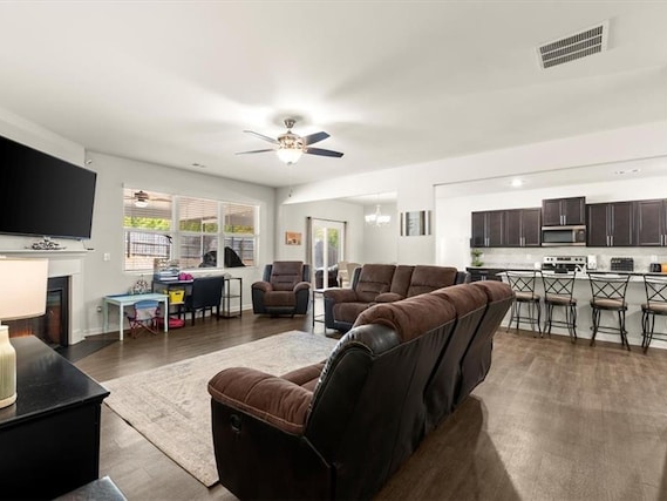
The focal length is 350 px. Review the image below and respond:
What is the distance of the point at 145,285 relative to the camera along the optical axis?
5679 millimetres

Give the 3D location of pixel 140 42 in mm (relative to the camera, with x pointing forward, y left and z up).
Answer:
(2431, 1334, 1430)

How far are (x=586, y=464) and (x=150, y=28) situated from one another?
3809mm

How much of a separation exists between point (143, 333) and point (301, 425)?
467 centimetres

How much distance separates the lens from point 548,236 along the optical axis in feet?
24.5

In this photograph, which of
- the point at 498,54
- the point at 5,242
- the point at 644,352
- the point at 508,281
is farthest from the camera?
the point at 508,281

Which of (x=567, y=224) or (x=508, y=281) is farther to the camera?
(x=567, y=224)

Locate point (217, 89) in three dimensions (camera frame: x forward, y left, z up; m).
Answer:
(3.12, 1.03, 1.42)

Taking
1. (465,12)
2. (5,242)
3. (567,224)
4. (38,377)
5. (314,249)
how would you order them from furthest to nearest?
1. (314,249)
2. (567,224)
3. (5,242)
4. (465,12)
5. (38,377)

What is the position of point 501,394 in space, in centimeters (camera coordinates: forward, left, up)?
(306, -146, -126)

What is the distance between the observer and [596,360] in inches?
156

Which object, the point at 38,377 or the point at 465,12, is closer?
the point at 38,377

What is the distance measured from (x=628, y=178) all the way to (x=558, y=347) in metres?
4.11

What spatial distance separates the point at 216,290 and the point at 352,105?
3934mm

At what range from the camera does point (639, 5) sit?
2.04m

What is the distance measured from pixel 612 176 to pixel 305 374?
6398 mm

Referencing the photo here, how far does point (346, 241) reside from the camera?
10311mm

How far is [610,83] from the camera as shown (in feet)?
9.77

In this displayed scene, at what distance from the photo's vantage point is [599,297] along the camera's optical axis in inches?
192

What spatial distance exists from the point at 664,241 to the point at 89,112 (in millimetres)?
9029

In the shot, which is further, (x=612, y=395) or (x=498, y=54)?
(x=612, y=395)

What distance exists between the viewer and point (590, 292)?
501cm

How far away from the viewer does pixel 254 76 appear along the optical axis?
114 inches
